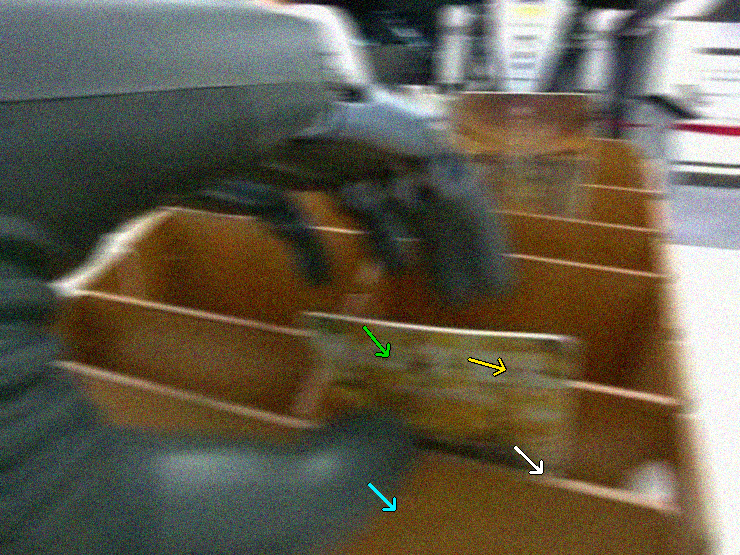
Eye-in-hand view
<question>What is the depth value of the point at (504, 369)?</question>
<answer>Around 0.092 metres.</answer>
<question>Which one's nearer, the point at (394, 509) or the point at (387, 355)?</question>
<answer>The point at (387, 355).</answer>
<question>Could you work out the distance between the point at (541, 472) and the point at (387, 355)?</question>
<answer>Around 0.051 metres.</answer>
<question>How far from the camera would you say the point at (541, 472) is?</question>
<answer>Around 0.115 metres.</answer>
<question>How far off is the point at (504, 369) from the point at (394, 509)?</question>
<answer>Around 0.059 metres.</answer>
